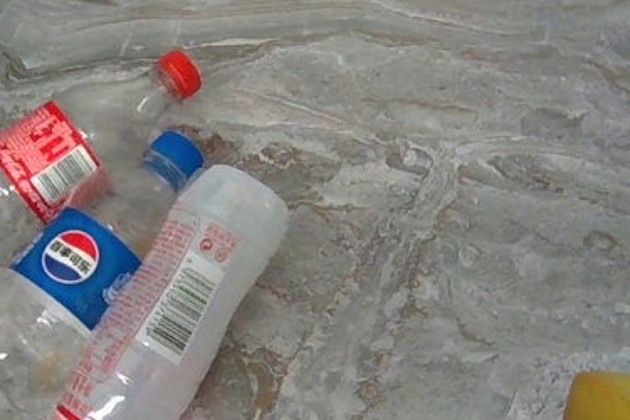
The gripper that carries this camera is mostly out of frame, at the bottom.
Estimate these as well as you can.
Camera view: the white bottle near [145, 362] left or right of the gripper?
left
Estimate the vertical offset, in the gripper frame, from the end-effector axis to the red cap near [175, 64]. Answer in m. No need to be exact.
down: 0.05
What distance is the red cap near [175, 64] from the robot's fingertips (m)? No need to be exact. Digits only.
0.33
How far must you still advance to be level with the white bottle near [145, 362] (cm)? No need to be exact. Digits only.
15
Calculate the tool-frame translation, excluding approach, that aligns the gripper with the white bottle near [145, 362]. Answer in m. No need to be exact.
left: 0.04; down: 0.12
